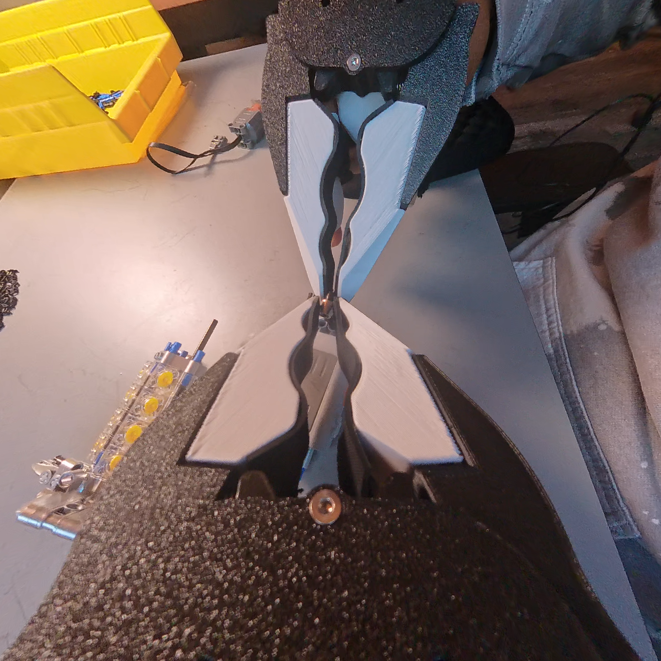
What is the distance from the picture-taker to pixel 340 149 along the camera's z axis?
138mm

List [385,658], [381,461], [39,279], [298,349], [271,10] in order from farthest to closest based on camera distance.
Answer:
[271,10] > [39,279] > [298,349] > [381,461] > [385,658]

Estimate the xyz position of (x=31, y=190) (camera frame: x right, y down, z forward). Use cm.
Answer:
(-39.6, -18.5, 36.7)

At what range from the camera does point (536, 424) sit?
0.529 feet

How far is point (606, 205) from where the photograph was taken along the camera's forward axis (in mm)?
221

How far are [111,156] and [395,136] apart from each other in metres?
0.392

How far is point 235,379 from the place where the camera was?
0.086 meters

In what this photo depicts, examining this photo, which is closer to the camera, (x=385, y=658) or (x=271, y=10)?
(x=385, y=658)

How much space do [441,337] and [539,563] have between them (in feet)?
0.509

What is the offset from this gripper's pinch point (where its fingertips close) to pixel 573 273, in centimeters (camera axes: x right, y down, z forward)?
(16.8, -2.5, 4.0)

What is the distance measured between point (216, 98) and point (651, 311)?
1.724 ft

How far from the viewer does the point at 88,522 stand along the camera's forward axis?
0.375 feet

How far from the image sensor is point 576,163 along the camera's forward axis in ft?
1.133

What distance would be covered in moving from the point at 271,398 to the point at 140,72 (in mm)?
474

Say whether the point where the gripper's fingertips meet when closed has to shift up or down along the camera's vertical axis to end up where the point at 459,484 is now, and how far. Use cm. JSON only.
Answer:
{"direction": "down", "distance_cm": 4.8}

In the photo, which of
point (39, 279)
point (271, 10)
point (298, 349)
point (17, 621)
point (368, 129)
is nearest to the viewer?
point (298, 349)

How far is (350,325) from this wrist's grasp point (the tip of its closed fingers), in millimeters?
42

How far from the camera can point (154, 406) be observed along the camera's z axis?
0.159 metres

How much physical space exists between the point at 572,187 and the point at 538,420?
325 mm

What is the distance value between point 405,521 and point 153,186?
0.411 metres

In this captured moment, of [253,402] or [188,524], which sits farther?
[253,402]

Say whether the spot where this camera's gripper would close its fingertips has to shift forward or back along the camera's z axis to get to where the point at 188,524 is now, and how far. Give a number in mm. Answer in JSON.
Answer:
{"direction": "back", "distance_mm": 103}

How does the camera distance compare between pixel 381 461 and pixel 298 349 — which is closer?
pixel 381 461

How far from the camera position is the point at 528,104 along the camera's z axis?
1388 mm

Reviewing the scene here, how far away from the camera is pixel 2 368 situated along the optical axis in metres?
0.243

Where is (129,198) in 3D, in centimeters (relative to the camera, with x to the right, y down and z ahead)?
(-23.4, -15.4, 32.4)

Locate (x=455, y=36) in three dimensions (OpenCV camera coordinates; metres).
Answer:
(0.049, -0.116, 0.109)
